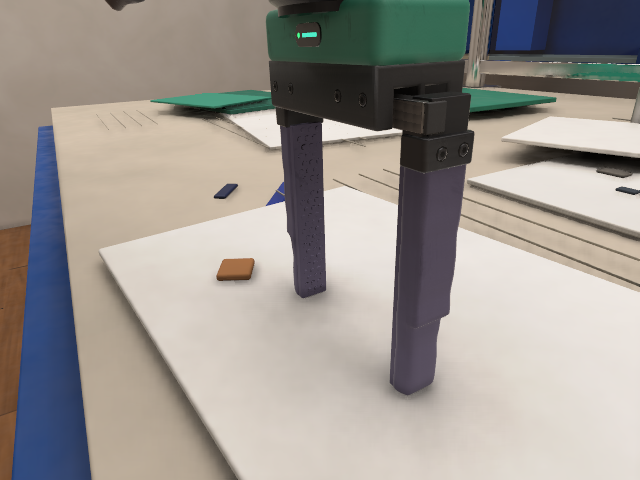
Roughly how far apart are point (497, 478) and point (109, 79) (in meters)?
2.72

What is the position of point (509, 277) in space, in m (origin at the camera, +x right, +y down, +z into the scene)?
(0.118, 0.023, 0.271)

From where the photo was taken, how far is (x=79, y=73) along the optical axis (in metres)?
2.30

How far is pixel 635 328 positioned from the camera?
0.22m

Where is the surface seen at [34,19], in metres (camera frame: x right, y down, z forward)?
(-1.403, -1.083, 2.133)

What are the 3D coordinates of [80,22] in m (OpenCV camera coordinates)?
(-1.229, -1.116, 2.229)

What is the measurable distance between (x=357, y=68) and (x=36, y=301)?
34.6cm

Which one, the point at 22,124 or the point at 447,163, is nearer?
the point at 447,163

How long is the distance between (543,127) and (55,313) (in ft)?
2.05

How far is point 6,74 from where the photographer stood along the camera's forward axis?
215.2cm

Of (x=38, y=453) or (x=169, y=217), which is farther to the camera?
(x=169, y=217)

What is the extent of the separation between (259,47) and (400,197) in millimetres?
2867

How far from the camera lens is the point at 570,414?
0.17 meters

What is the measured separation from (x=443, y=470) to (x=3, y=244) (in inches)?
103.15

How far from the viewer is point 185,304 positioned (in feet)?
0.83

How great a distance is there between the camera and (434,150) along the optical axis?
5.28 inches

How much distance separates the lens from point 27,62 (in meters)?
2.18

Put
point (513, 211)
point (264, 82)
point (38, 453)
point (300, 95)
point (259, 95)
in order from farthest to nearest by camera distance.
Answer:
point (264, 82) → point (259, 95) → point (513, 211) → point (38, 453) → point (300, 95)

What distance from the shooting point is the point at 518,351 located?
0.21m

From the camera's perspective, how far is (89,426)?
0.19 meters

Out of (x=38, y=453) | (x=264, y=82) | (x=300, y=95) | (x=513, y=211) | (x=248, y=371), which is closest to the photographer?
(x=300, y=95)

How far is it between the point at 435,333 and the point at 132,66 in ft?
8.80

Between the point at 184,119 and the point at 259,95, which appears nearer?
the point at 184,119
